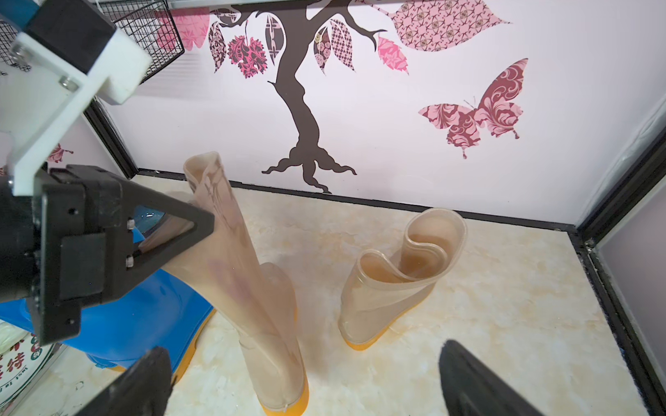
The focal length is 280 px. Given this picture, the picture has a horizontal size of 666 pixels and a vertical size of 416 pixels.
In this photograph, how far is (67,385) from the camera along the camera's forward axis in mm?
420

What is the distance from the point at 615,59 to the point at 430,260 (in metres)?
0.46

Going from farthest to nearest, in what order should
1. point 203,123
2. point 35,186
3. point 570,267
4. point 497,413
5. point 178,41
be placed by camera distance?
1. point 203,123
2. point 570,267
3. point 178,41
4. point 35,186
5. point 497,413

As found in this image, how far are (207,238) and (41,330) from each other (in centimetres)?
10.2

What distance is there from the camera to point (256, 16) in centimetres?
49.8

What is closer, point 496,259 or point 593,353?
point 593,353

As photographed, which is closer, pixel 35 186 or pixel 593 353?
pixel 35 186

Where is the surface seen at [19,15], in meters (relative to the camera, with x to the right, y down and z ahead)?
(-0.138, -0.079, 0.105)

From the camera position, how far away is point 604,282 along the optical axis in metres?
0.58

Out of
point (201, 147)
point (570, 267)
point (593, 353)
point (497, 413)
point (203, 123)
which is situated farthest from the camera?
point (201, 147)

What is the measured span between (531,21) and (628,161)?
0.32 m

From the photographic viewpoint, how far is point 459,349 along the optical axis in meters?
0.09

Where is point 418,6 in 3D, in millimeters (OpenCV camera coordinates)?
(135, -303, 456)

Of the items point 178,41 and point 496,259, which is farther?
point 496,259

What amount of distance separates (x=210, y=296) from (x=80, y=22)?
0.596ft

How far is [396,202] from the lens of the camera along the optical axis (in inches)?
28.37

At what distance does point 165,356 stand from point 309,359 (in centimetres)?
41.1

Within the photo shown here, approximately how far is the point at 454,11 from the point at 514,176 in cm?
34.1

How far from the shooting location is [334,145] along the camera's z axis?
656 mm

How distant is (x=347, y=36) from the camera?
1.642 feet

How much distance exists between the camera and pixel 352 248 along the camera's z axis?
0.60m

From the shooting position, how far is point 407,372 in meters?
0.45

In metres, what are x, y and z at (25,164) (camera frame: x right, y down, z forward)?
(-0.138, -0.018, 0.109)
